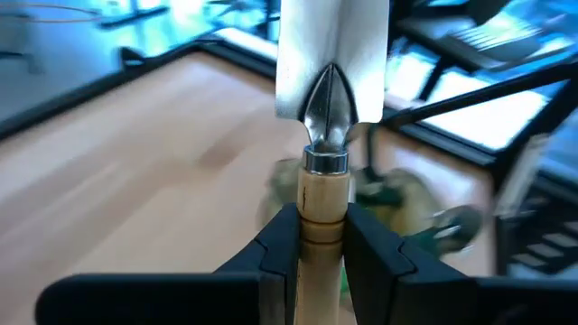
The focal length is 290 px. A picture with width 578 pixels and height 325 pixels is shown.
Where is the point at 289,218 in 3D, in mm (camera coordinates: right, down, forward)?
(-1, 16, 91)

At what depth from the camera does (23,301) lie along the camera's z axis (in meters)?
0.294

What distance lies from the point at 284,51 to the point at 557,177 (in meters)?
0.688

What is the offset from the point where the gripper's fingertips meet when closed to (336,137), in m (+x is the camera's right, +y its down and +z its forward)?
(0.004, -0.028, -0.016)

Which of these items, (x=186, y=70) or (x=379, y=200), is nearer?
(x=379, y=200)

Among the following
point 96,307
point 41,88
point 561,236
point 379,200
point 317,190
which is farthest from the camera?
point 41,88

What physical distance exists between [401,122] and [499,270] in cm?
30.4

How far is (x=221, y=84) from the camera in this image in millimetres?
636

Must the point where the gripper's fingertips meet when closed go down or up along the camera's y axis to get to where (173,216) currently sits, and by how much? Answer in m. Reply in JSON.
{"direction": "down", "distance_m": 0.049}

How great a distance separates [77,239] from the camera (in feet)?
1.139

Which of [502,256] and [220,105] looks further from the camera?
[220,105]

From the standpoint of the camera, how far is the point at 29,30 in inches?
78.57

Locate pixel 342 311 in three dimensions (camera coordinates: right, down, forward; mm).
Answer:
(60, 171, 341)

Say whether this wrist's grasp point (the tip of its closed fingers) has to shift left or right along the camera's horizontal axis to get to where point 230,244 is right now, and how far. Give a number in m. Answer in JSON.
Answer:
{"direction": "left", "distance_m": 0.089}

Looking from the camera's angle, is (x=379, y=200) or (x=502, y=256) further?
(x=502, y=256)

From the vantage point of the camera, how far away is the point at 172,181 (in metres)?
0.432

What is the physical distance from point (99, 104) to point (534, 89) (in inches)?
28.82

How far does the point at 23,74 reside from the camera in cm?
185.8

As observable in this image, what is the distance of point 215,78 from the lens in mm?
649

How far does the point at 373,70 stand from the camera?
0.305ft

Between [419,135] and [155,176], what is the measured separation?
0.498m

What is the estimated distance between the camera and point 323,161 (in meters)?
0.092

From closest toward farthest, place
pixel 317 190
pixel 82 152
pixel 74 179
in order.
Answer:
pixel 317 190 → pixel 74 179 → pixel 82 152

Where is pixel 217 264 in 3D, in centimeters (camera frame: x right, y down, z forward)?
(-9.1, 12.1, 35.6)

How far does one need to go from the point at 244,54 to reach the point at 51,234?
544 millimetres

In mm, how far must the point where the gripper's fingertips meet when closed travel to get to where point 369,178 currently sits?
247

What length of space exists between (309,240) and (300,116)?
41 mm
